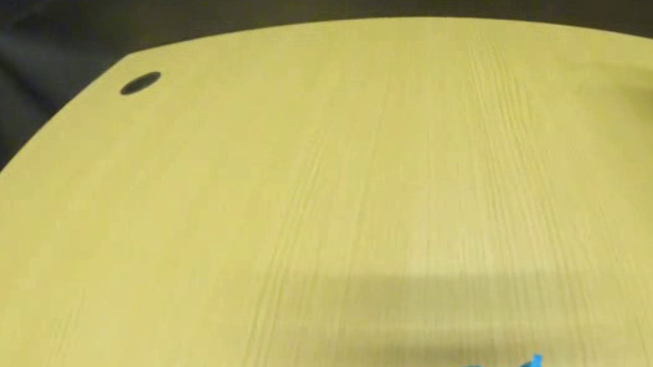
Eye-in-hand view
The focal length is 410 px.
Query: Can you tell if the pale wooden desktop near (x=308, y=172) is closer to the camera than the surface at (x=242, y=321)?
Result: No.
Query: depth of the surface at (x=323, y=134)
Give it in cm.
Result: Roughly 32 cm.
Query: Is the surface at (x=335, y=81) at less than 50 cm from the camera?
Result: Yes.
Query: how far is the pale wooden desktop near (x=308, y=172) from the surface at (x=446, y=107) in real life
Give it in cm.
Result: roughly 14 cm
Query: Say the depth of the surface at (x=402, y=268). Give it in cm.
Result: Looks like 21 cm.
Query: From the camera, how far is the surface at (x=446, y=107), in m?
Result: Approximately 0.32 m.
